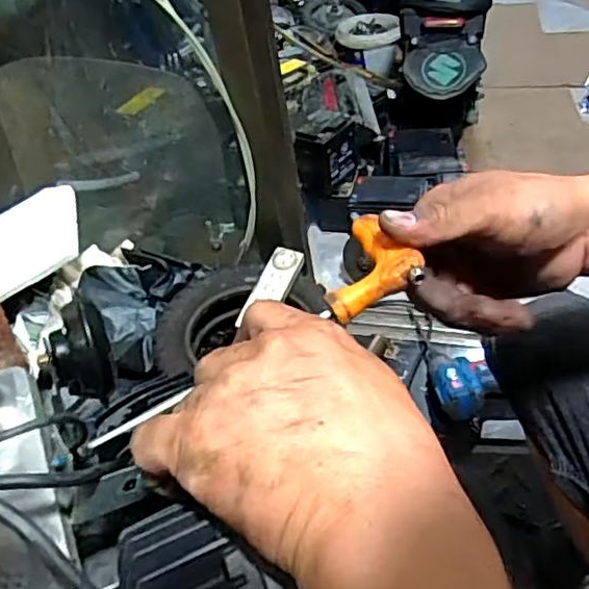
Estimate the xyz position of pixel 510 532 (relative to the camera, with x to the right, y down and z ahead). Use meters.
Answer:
(0.286, 0.310, 0.825)

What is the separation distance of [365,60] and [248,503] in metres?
1.775

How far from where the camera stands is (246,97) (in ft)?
3.027

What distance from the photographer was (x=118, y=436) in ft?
1.082

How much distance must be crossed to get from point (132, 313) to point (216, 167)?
0.420 meters

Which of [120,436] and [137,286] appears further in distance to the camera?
[137,286]

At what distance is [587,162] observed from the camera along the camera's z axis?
1424 mm

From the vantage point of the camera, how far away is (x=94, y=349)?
1.168ft

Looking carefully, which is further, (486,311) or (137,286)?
(137,286)

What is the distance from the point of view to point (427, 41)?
129.5 centimetres

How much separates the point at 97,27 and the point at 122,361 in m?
0.902

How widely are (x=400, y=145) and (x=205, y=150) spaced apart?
1.423 feet

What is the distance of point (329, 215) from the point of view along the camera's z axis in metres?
1.280

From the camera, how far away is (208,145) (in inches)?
47.39

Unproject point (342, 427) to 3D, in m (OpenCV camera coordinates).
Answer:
(0.019, 0.049, 0.238)

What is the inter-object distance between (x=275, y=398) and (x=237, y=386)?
1.6cm

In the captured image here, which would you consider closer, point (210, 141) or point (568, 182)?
point (568, 182)

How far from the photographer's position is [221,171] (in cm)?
125.2

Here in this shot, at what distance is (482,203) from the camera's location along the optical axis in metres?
0.332

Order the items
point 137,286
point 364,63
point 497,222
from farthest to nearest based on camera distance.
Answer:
point 364,63
point 137,286
point 497,222

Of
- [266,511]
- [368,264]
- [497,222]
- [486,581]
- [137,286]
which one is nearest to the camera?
[486,581]

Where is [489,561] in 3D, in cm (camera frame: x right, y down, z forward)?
(6.5, 8.7, 20.9)

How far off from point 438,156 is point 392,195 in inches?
7.44
